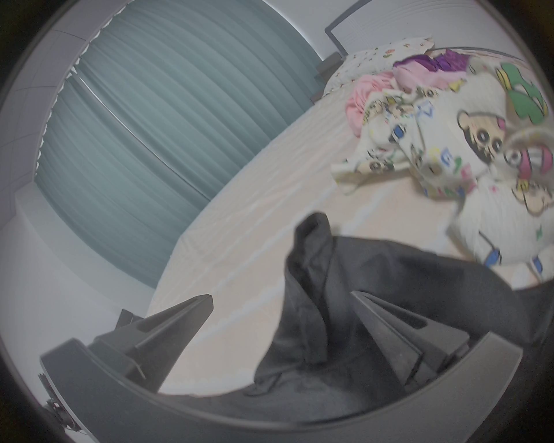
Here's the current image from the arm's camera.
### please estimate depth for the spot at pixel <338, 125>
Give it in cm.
34

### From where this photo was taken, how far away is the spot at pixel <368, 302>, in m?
0.07

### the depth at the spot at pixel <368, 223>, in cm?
13

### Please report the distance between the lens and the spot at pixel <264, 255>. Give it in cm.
21

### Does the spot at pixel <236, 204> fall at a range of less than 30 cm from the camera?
no

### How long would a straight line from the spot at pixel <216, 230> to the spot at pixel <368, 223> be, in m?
0.43

